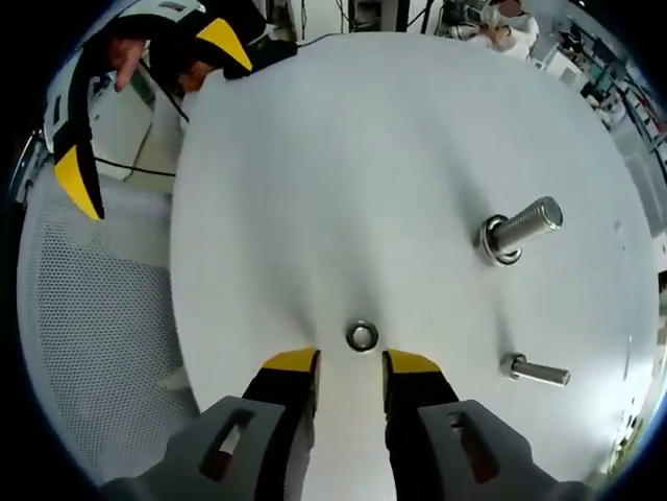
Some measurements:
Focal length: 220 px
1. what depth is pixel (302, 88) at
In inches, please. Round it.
Around 7 inches
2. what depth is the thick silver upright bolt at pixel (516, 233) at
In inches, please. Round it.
Around 4 inches
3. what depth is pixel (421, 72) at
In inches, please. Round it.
Around 7 inches
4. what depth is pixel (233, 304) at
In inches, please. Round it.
Around 5 inches
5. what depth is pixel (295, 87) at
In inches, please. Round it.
Around 7 inches
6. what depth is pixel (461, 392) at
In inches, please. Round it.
Around 4 inches
